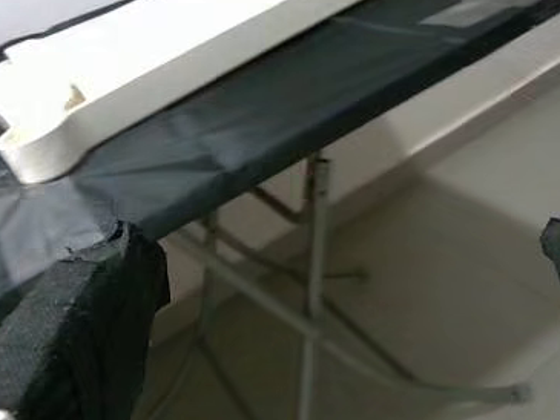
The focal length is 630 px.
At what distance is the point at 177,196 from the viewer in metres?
0.42

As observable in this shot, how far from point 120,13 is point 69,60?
0.15m

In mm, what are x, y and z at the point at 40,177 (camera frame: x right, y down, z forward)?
(-194, -27, 522)

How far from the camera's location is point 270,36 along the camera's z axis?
24.37 inches

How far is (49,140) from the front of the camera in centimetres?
51.6

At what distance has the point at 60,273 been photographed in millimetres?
90

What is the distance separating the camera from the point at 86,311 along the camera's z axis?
0.08 m

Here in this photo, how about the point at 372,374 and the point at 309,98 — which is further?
the point at 372,374

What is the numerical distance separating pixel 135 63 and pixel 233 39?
9.6cm

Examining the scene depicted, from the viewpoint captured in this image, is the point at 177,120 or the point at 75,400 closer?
the point at 75,400

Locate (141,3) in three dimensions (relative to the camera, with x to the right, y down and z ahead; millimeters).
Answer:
(-191, -285, 866)

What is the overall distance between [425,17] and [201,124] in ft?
0.74

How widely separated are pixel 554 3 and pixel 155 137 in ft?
1.15

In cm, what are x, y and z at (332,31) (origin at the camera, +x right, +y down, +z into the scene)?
(5.1, -17.8, 61.6)

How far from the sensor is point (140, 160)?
0.49 metres

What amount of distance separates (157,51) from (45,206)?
8.49 inches

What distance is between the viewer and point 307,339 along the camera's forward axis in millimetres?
855

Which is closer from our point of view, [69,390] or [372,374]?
[69,390]

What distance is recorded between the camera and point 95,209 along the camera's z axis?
0.44 metres

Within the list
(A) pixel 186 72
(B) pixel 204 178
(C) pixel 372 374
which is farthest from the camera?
(C) pixel 372 374

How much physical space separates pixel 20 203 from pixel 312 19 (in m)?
0.33

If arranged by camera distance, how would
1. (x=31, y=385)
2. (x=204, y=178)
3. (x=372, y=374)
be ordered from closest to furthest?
(x=31, y=385), (x=204, y=178), (x=372, y=374)

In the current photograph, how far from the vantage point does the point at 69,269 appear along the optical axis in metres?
0.09
